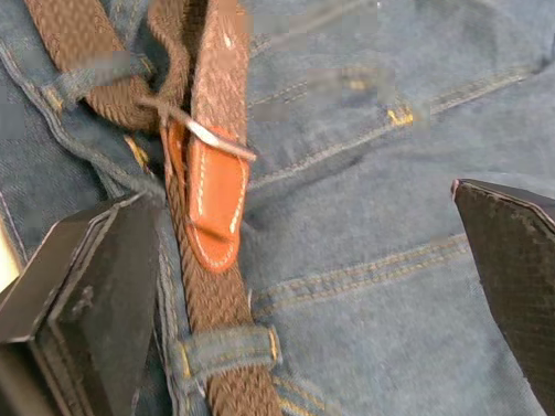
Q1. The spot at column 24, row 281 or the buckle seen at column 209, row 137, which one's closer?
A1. Going with the spot at column 24, row 281.

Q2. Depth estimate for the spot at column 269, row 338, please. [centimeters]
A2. Close to 15.1 centimeters.

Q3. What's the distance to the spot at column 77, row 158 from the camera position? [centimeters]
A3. Estimated at 16.1 centimeters.

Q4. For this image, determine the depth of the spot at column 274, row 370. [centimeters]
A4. About 15.7 centimeters.

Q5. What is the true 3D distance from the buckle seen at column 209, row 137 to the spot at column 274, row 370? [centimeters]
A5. 8.5 centimeters

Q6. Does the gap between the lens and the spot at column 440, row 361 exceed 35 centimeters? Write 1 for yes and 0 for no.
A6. 0

